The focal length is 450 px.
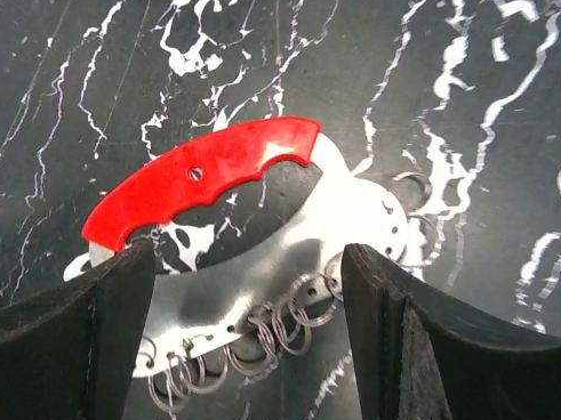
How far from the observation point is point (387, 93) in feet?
0.664

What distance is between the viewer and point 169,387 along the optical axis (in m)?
0.206

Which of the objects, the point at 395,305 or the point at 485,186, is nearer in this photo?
the point at 395,305

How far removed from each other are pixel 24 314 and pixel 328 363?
14.7 centimetres

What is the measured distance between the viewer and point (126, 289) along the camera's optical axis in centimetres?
11.5

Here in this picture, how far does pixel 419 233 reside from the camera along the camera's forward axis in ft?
0.664

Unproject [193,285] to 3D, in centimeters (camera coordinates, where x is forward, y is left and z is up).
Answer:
(20.5, 4.0, -3.5)

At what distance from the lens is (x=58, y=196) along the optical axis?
0.678 ft

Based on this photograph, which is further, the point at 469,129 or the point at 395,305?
the point at 469,129

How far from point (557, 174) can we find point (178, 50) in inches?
7.08

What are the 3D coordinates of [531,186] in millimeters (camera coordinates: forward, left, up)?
(201, -112, 10)

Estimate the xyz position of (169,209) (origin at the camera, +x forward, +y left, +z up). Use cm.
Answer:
(20.2, 5.0, 0.0)

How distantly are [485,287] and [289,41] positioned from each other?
14.1cm

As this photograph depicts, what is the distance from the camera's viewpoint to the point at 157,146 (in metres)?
0.205

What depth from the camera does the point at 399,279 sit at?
107 mm

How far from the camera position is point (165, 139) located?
8.08 inches

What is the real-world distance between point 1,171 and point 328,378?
0.589 ft

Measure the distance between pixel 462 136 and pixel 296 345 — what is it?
0.120m

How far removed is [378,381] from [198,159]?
12.8 centimetres

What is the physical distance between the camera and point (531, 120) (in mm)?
201
